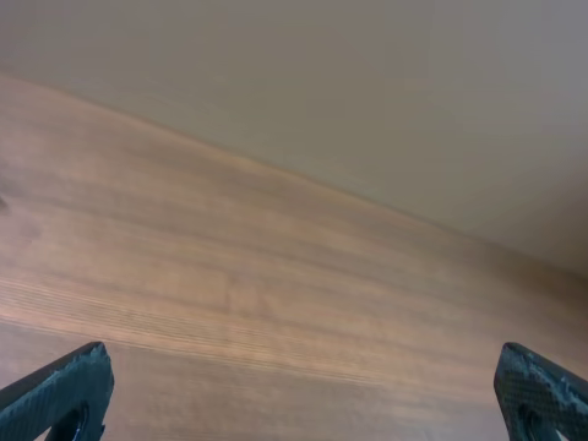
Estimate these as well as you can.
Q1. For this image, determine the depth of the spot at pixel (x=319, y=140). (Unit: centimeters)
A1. 62.2 centimeters

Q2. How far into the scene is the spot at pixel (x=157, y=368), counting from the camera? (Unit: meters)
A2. 0.275 meters

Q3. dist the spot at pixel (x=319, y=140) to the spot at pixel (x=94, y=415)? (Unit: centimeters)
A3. 56.6 centimeters

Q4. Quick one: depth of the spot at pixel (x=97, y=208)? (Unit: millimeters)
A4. 382 millimeters

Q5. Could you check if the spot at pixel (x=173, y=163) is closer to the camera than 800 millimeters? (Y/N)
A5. Y

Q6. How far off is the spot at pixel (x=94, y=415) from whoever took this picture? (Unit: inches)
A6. 3.5 inches

